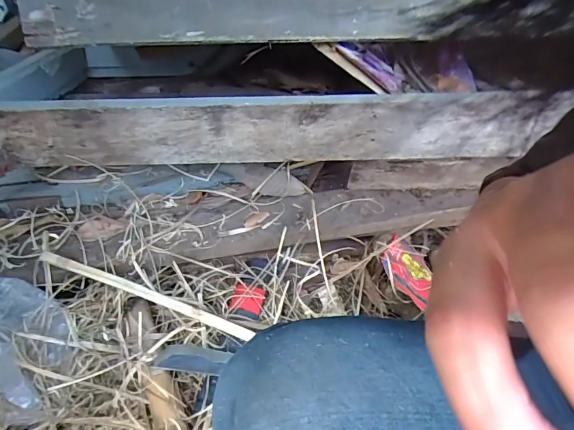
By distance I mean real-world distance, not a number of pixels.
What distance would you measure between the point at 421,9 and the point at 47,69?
846mm

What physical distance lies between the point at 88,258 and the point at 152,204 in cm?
17.4

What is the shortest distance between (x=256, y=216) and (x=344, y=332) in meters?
0.56

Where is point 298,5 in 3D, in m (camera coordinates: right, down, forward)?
(0.019, -0.355, 0.659)

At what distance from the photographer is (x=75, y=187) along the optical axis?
2.706ft

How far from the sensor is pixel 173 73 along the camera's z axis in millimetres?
1164

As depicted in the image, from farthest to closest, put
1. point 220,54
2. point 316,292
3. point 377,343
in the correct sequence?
point 220,54 → point 316,292 → point 377,343

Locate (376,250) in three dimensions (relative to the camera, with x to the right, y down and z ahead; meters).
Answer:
(0.185, 0.073, 0.819)

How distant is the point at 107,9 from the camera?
63.2cm

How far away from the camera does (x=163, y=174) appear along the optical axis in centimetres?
86.9

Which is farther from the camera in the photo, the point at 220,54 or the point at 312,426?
the point at 220,54

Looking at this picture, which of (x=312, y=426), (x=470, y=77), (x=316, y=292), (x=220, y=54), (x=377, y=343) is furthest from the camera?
(x=220, y=54)

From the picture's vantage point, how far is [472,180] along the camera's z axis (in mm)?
867

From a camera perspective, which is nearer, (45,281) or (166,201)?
(45,281)

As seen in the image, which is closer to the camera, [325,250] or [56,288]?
[56,288]

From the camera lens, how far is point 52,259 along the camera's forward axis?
26.80 inches

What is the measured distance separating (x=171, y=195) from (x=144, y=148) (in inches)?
7.49

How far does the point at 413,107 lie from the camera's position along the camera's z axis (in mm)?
677

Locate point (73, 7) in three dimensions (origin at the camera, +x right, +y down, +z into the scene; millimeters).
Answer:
(-359, -348, 639)

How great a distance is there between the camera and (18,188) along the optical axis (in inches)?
33.00

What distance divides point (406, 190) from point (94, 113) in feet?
2.13

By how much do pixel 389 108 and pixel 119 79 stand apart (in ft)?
2.82

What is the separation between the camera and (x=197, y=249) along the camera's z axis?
0.74 m
